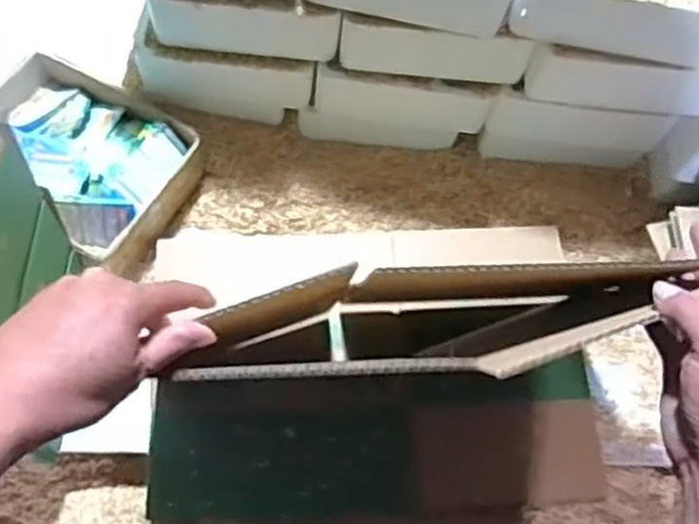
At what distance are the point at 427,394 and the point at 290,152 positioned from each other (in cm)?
30.5

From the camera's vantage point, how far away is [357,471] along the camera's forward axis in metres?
0.696

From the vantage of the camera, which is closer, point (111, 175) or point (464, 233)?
point (111, 175)

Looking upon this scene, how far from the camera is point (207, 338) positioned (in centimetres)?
45.7

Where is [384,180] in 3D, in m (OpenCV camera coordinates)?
(0.038, -0.093, 0.818)

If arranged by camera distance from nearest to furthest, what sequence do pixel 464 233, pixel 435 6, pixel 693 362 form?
pixel 693 362
pixel 435 6
pixel 464 233

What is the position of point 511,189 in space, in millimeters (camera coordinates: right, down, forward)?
(180, -83, 827)

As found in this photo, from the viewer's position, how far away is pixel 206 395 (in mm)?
683

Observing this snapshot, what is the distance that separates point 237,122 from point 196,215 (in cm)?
11.8

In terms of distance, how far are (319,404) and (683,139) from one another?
1.537 feet

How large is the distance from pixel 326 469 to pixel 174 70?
0.422 meters

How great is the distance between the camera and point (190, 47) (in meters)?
0.698

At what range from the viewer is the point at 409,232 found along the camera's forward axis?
0.809 meters

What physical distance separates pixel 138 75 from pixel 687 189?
23.27 inches

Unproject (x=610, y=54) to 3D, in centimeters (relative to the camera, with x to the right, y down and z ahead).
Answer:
(23.1, -18.6, 65.5)

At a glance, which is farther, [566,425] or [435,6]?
[566,425]

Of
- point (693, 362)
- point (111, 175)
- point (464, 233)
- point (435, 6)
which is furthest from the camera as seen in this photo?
point (464, 233)

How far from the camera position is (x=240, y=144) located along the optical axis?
0.791 m

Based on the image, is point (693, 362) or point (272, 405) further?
point (272, 405)

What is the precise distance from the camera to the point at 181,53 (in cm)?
70.9

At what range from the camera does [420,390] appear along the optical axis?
704mm

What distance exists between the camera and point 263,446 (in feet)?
2.279

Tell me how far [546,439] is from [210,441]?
0.320 metres
